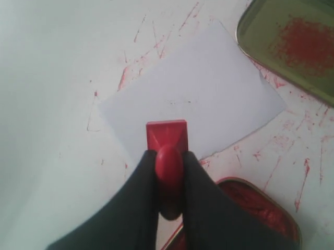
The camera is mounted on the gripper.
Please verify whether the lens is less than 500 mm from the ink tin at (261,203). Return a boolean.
True

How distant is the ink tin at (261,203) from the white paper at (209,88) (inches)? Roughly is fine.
About 4 in apart.

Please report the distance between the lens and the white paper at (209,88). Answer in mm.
I'd say 247 mm.

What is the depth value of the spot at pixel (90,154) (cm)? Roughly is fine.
Somewhere near 26 cm.

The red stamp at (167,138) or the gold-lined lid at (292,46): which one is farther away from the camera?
The more distant is the gold-lined lid.

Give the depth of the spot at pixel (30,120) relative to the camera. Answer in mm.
It's 273 mm away.

